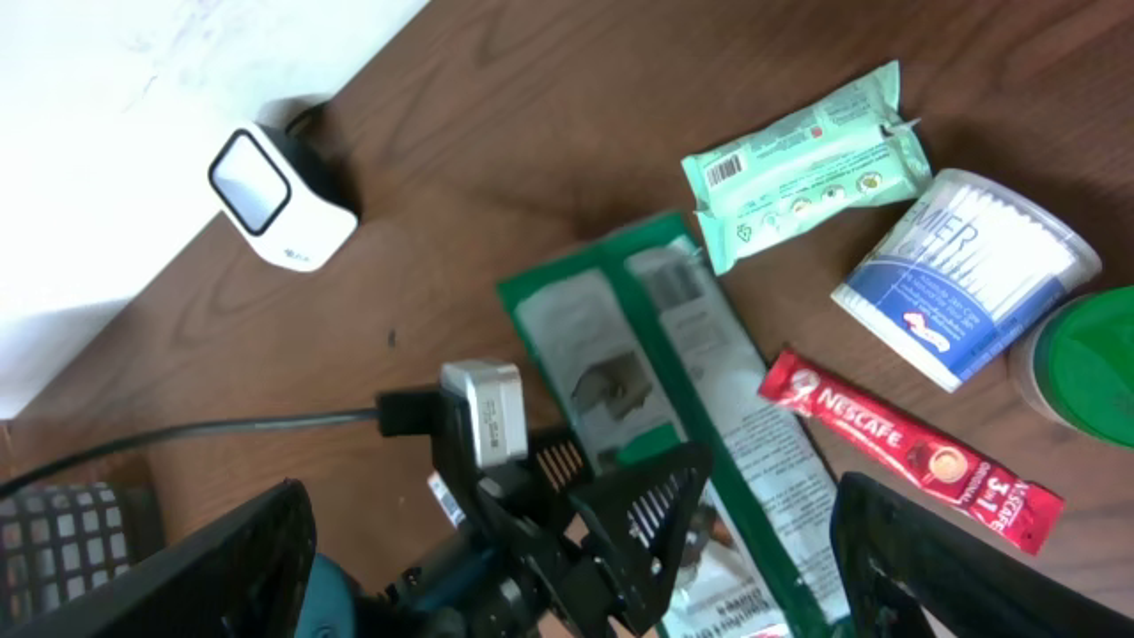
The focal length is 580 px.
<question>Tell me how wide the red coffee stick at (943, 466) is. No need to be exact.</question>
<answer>Looks like 29 mm.</answer>
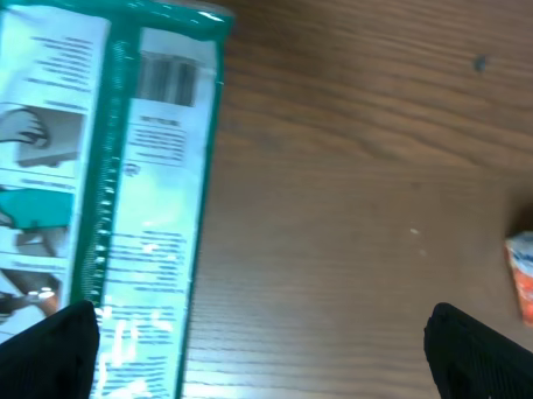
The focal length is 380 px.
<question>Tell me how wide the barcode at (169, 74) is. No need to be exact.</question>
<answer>Looks like 34 mm.</answer>
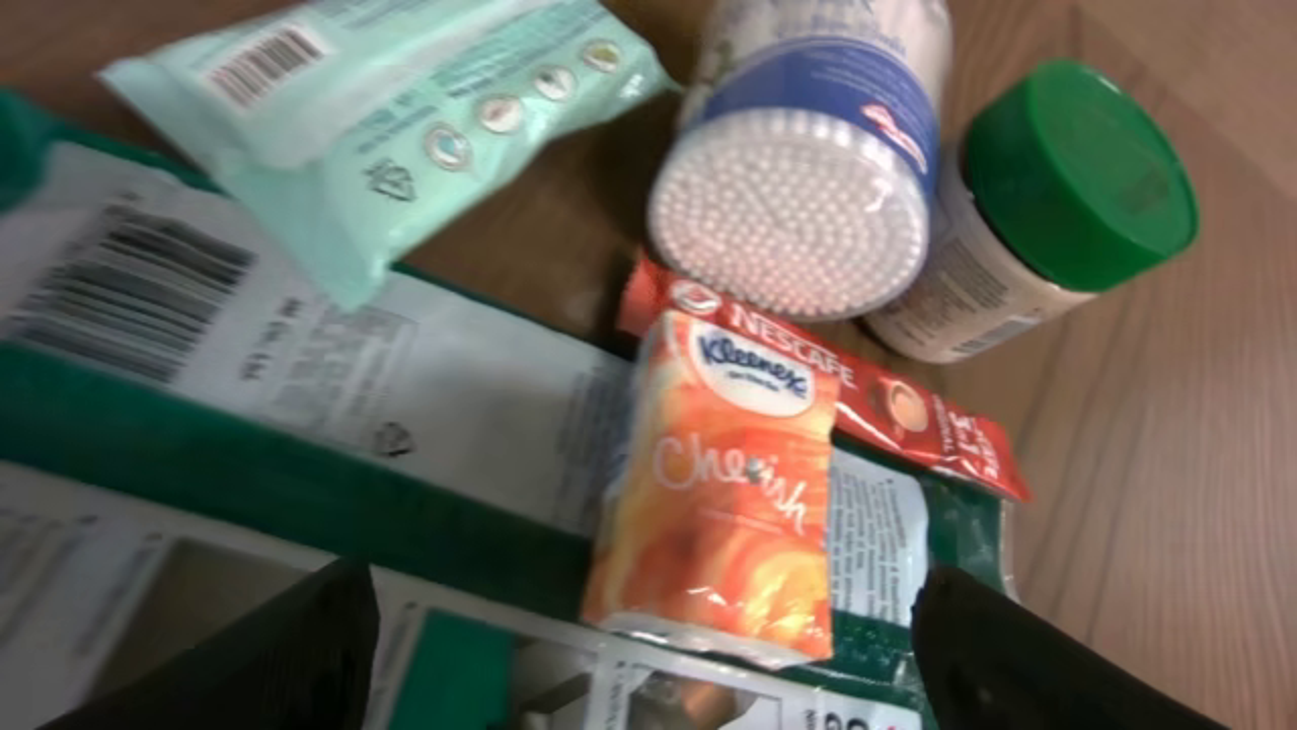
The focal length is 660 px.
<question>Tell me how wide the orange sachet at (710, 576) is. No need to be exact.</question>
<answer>Looks like 49 mm.</answer>
